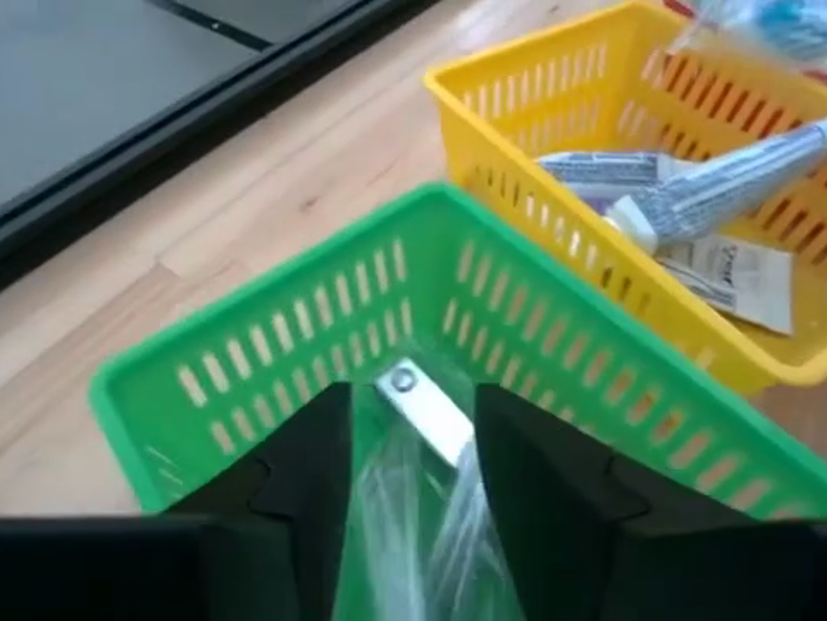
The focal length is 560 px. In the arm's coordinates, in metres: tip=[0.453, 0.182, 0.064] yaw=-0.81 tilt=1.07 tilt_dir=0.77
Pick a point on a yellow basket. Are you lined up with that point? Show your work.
Yellow basket: pixel (581, 87)
Where the gripper would land if lowered vertically: (407, 526)
Gap right in the picture ≈ 0.082 m
Gap up in the picture ≈ 0.172 m
Picture right, in the arm's axes = (cos(yaw), sin(yaw)) = (cos(-0.81), sin(-0.81)) = (0.689, -0.724)
Picture up, in the arm's axes = (-sin(yaw), cos(yaw)) = (0.724, 0.689)
Move = gap right × picture right + gap up × picture up = 0.082 × (0.689, -0.724) + 0.172 × (0.724, 0.689) = (0.181, 0.059) m
Target = tip + move = (0.453, 0.182) + (0.181, 0.059) = (0.634, 0.241) m
Length of the move = √(0.181² + 0.059²) = 0.190 m
Lined up (within 0.02 m)? 0.190 ≥ 0.02, so no
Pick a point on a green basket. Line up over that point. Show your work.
Green basket: pixel (428, 287)
Where the gripper would land if lowered vertically: (407, 526)
Gap right in the picture ≈ 0.009 m
Gap up in the picture ≈ 0.067 m
Picture right, in the arm's axes = (cos(yaw), sin(yaw)) = (cos(-0.81), sin(-0.81)) = (0.689, -0.724)
Picture up, in the arm's axes = (-sin(yaw), cos(yaw)) = (0.724, 0.689)
Move = gap right × picture right + gap up × picture up = 0.009 × (0.689, -0.724) + 0.067 × (0.724, 0.689) = (0.055, 0.040) m
Target = tip + move = (0.453, 0.182) + (0.055, 0.040) = (0.508, 0.222) m
Length of the move = √(0.055² + 0.040²) = 0.068 m
Lined up before the move (within 0.02 m)? 0.068 ≥ 0.02, so no
